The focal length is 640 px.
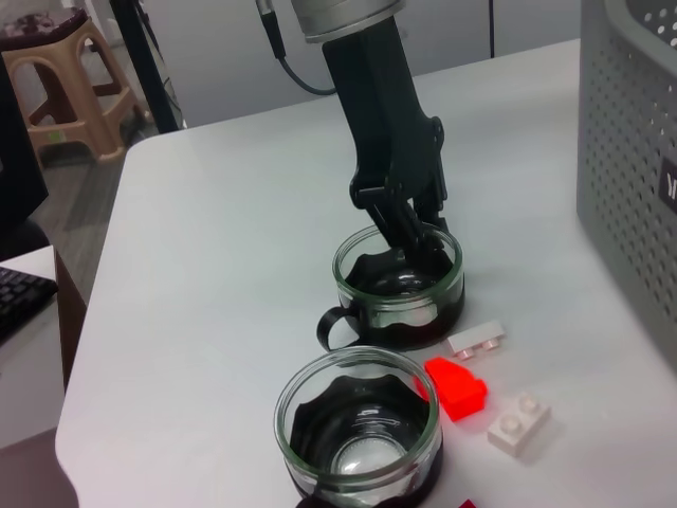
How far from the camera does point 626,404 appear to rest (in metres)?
0.323

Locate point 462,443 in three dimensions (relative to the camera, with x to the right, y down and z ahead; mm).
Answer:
(59, 93, 322)

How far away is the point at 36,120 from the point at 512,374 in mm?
2403

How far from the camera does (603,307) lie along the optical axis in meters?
0.376

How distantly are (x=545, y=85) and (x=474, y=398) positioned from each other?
387mm

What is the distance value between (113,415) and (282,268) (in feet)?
0.488

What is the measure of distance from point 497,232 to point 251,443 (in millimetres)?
223

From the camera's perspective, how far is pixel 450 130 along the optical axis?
0.577 meters

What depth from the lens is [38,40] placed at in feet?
6.856

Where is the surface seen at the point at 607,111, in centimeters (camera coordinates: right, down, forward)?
(13.7, -7.6, 33.6)

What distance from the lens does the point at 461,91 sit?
0.635 metres

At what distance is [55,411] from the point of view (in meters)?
0.676

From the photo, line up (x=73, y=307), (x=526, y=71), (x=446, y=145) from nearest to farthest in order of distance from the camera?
(x=446, y=145) → (x=526, y=71) → (x=73, y=307)

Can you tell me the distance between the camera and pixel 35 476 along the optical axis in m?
0.666

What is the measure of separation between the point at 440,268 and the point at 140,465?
203 mm

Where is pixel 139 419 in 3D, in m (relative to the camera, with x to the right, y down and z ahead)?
(-0.119, 0.093, 0.374)

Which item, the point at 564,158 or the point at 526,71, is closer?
the point at 564,158

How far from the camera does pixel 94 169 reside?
2310 millimetres

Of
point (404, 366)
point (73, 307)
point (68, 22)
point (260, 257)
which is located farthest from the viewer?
point (68, 22)

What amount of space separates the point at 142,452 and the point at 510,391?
0.203 meters

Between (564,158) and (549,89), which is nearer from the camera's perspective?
(564,158)

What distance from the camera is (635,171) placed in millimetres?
318

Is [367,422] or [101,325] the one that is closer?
[367,422]
